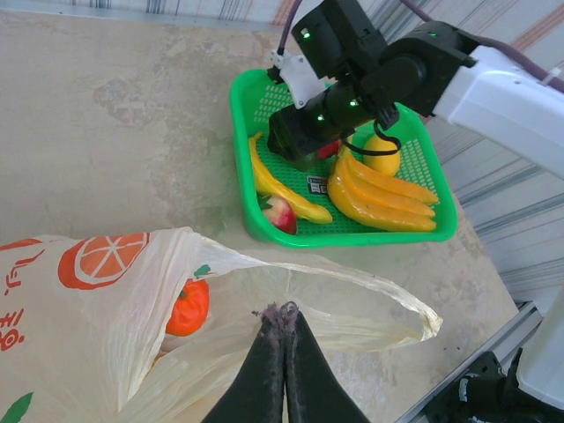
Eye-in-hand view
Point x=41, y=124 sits 41.7 cm from the camera.
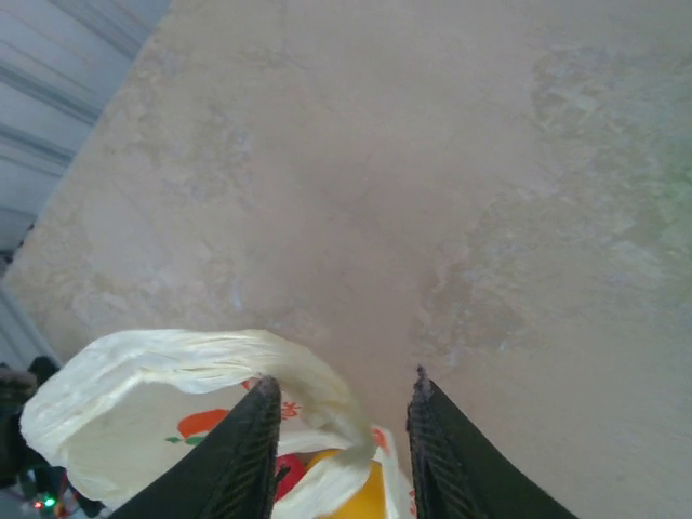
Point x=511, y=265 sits 35.3 cm from the camera.
